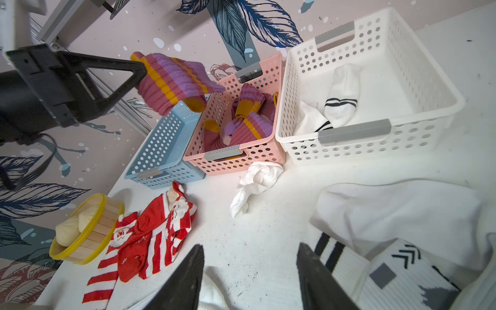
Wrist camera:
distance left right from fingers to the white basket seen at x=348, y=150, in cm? Right: 14.9 centimetres
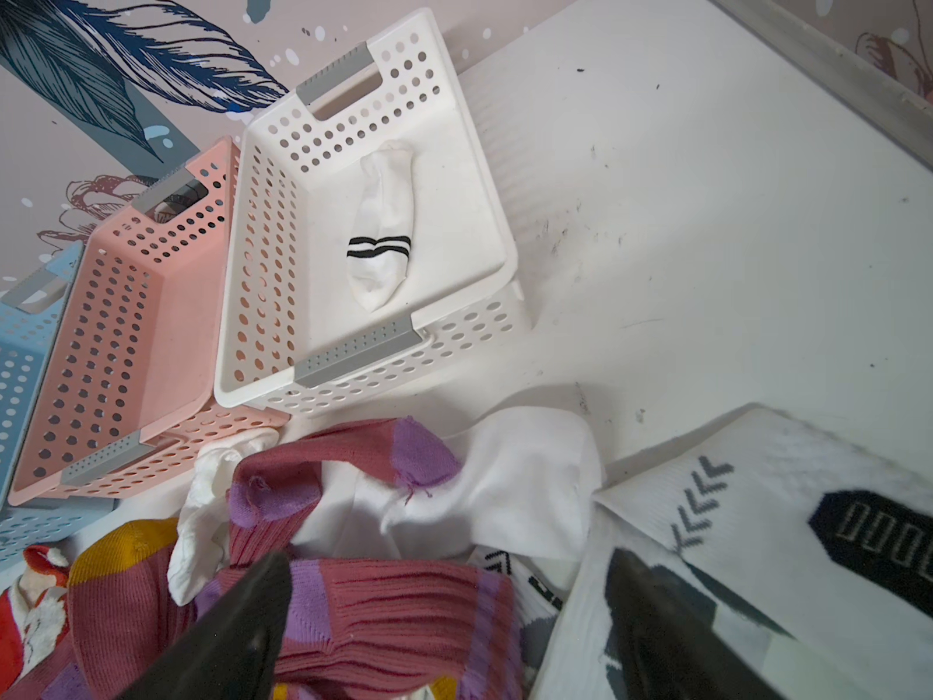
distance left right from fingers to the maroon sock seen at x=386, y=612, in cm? Left: 3.1 centimetres
